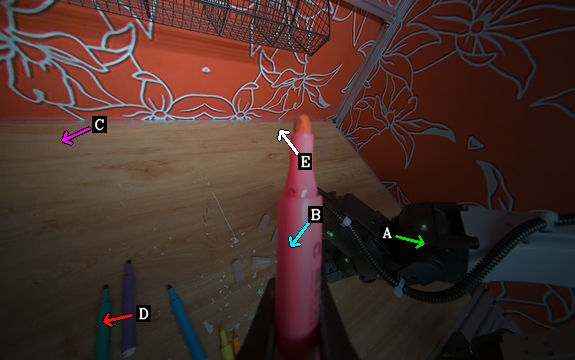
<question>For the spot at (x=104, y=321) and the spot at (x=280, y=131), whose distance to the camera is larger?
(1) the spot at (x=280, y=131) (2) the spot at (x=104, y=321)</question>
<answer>1</answer>
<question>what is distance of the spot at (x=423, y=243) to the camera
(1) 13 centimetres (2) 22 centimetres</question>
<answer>2</answer>
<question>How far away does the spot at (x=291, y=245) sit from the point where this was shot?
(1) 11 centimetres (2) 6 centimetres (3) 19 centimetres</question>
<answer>2</answer>
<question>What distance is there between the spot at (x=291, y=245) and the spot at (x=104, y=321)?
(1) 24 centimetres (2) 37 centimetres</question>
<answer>2</answer>
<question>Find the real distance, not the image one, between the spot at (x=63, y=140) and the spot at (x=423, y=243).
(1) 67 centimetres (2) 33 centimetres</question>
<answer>1</answer>
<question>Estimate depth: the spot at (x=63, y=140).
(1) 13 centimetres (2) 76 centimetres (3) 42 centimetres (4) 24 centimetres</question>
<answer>3</answer>
